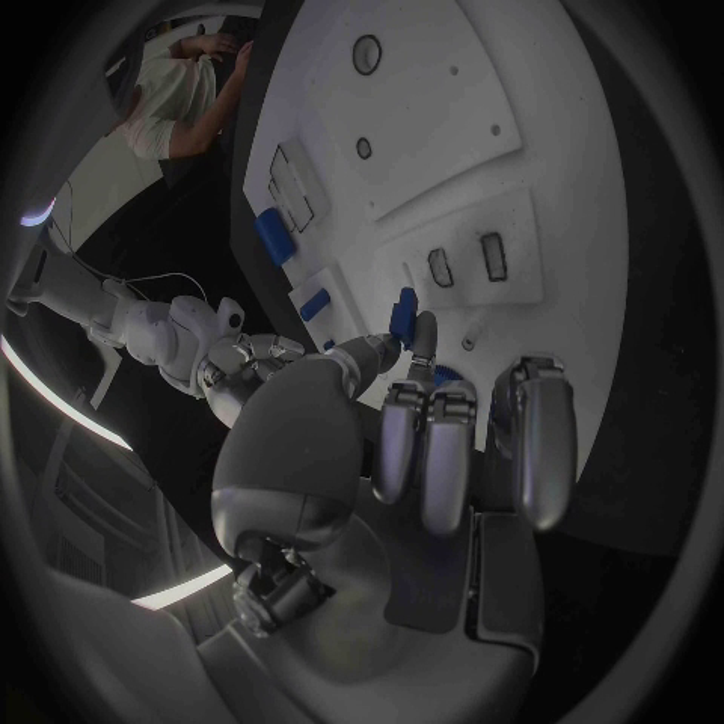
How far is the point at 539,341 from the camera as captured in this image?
105 mm

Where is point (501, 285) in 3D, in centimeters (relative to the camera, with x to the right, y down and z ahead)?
(8.0, -3.7, 10.1)

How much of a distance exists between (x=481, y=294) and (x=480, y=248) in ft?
0.08

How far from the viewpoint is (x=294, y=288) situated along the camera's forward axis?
28.5cm

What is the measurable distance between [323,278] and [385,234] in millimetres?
95

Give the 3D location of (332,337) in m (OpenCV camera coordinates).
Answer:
(-0.045, -0.030, 0.278)

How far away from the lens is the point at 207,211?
77.7 centimetres

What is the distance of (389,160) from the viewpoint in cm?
10.3

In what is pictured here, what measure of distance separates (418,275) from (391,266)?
24 mm

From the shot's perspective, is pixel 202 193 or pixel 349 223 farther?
pixel 202 193

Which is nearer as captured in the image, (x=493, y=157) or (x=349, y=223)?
(x=493, y=157)

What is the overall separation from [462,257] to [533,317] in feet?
0.18

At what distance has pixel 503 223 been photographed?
0.08 metres

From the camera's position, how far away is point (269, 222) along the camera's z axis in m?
0.21

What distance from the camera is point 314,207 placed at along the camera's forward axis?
0.521ft

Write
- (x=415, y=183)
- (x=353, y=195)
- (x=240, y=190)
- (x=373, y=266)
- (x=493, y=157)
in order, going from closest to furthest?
1. (x=493, y=157)
2. (x=415, y=183)
3. (x=353, y=195)
4. (x=373, y=266)
5. (x=240, y=190)

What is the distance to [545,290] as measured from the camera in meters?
0.09

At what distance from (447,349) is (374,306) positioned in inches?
3.16

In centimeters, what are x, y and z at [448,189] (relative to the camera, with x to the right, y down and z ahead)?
(4.9, -8.3, 9.8)

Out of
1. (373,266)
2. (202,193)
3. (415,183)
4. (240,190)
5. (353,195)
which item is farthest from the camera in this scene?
(202,193)

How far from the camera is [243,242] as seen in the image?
1.269 ft

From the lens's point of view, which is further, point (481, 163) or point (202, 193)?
point (202, 193)

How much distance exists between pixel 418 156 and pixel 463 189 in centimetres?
3.0
